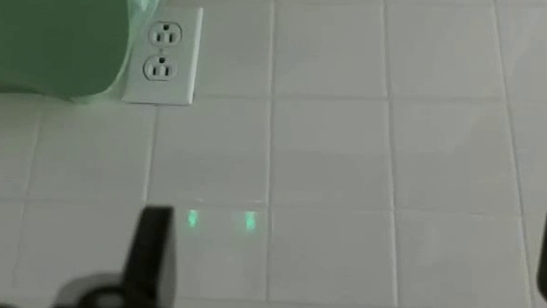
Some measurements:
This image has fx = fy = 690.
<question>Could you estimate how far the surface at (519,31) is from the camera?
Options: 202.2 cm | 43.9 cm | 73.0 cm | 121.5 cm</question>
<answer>73.0 cm</answer>
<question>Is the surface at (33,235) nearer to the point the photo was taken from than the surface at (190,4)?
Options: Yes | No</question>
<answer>Yes</answer>
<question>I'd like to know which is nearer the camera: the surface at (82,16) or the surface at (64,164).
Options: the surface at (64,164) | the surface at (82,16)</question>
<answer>the surface at (82,16)</answer>
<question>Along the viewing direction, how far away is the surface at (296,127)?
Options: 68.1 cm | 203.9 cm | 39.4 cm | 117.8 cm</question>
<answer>68.1 cm</answer>
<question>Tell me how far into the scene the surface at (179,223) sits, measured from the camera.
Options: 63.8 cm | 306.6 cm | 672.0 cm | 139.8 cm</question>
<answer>63.8 cm</answer>
